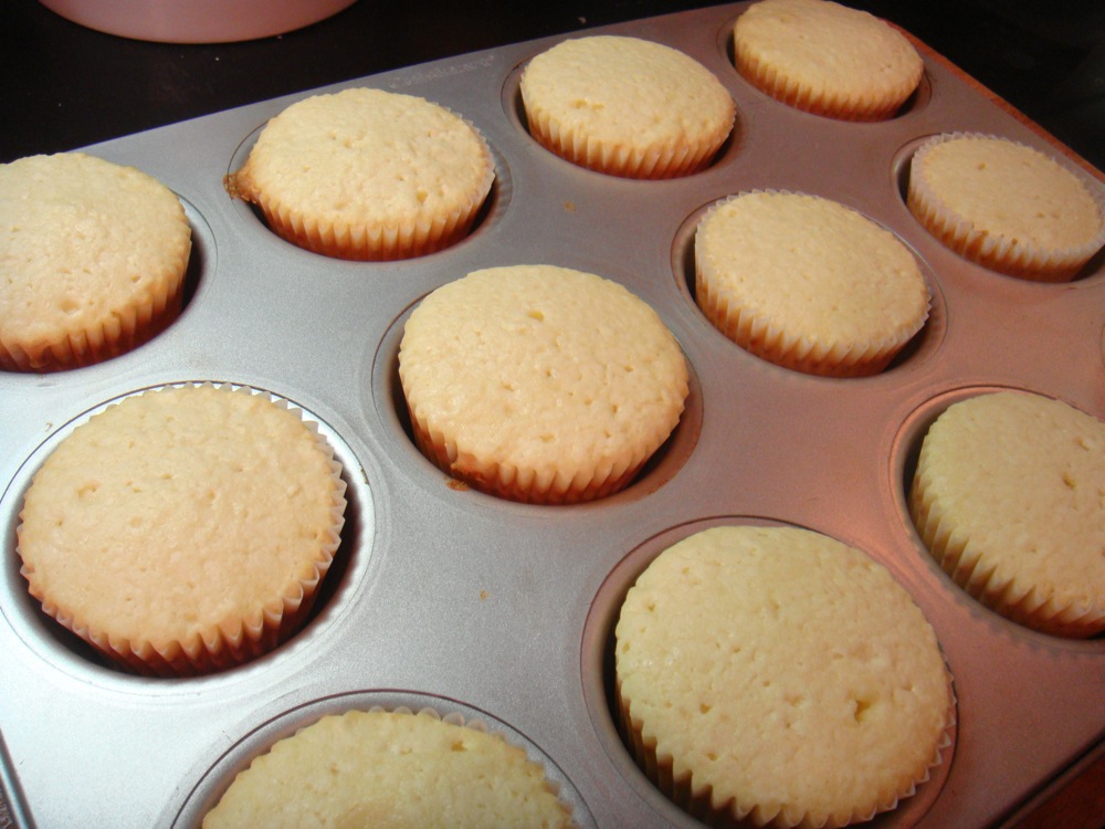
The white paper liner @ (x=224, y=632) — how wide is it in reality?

2.2 in

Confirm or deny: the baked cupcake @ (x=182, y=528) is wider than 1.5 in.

yes

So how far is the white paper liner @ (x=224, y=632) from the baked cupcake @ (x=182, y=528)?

0.9 in

